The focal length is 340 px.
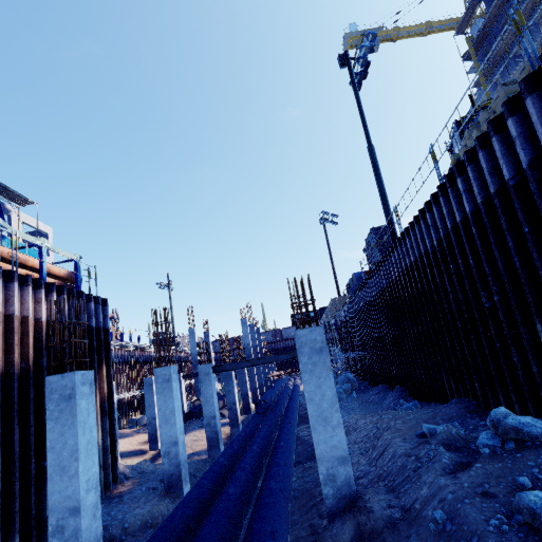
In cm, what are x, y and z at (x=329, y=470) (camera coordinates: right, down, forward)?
(109, 367, 600)

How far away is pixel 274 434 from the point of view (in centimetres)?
1265

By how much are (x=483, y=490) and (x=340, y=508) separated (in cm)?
253

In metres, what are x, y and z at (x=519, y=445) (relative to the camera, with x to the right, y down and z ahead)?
(4.02, 2.82, 5.10)

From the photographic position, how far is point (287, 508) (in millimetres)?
5793

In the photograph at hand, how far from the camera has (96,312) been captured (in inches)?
528

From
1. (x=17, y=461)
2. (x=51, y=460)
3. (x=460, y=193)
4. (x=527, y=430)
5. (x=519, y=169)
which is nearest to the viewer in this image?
(x=527, y=430)

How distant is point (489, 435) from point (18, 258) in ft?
44.0

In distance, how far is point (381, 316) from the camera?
661 inches

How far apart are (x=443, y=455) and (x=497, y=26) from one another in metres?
49.5

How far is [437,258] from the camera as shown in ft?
31.7

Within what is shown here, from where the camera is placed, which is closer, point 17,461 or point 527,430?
point 527,430

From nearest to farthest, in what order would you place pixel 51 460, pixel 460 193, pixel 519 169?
pixel 519 169 → pixel 51 460 → pixel 460 193

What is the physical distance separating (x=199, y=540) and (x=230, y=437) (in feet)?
57.3

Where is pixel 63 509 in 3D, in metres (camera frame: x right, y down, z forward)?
(-3.76, 4.39, 6.28)

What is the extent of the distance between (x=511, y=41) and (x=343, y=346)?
36.6 meters

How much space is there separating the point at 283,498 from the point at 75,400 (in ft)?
14.5

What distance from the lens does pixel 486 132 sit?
6.69 metres

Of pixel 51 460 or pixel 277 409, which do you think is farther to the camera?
pixel 277 409

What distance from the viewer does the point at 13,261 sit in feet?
33.9

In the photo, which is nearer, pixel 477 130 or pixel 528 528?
pixel 528 528

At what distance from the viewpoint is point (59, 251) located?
1299cm

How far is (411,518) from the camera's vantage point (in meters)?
4.84
